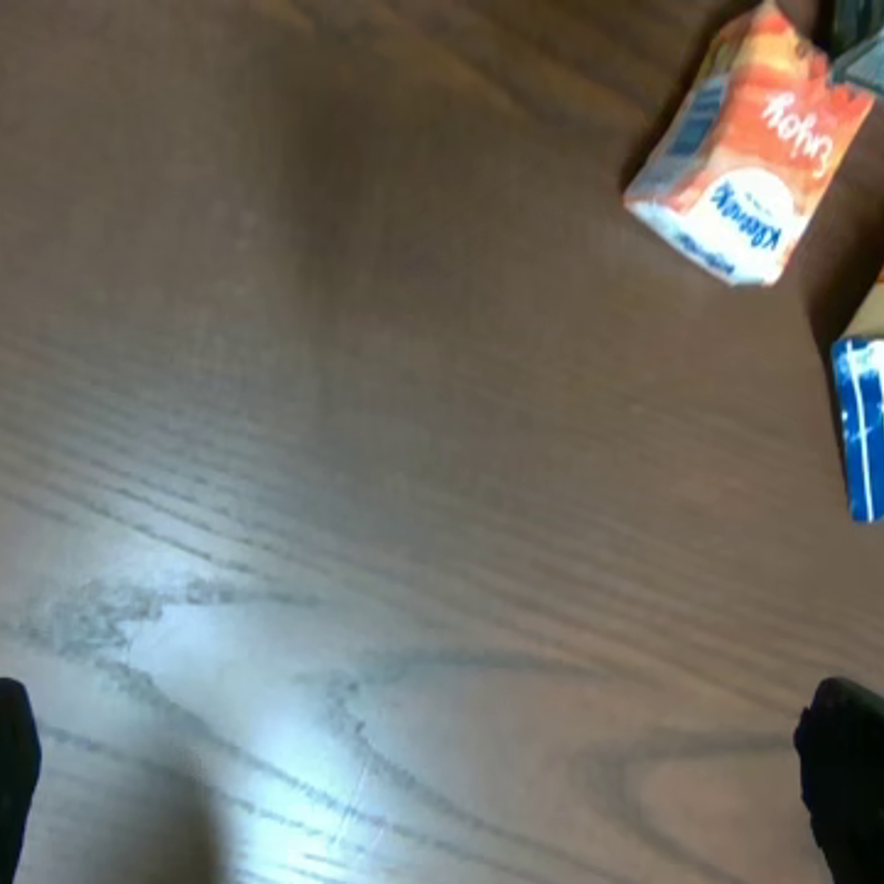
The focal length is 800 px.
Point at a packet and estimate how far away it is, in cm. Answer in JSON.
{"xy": [730, 185], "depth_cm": 24.4}
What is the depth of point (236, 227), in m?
0.26
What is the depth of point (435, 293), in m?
0.27
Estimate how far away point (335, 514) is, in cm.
28.3
